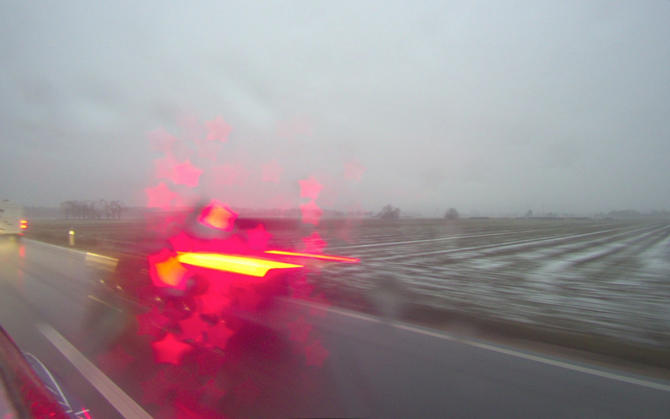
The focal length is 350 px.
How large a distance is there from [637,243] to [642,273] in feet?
77.8

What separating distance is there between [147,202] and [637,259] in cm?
2767

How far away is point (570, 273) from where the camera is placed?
1540cm

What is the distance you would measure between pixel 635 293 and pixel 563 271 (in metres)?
4.80

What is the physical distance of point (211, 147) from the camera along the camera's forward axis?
3.17 metres

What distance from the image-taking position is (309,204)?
12.7 feet

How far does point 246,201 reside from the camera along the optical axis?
3.47 m

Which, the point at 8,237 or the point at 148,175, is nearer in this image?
the point at 148,175

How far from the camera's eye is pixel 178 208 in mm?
3034

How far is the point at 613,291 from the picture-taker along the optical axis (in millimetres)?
11883

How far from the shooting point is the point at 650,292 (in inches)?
462

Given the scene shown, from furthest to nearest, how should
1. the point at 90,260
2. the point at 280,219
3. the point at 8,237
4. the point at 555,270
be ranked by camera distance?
the point at 8,237 > the point at 555,270 > the point at 90,260 > the point at 280,219

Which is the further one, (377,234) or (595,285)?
(377,234)

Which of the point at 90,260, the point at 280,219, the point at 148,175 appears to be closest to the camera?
the point at 148,175

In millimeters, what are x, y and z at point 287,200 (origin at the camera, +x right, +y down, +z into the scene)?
(-387, -73, 3190)

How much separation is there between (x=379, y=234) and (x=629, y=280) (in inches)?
1567

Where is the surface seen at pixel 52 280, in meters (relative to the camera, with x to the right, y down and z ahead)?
(-6.60, 1.66, 8.30)

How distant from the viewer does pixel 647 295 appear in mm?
11177

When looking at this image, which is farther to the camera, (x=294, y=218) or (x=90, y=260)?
(x=90, y=260)

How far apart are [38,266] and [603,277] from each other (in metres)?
20.6

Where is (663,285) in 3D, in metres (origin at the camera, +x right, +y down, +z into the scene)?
(12.20, 2.74, 12.74)

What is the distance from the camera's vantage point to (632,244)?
32450mm

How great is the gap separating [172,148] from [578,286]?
47.1ft
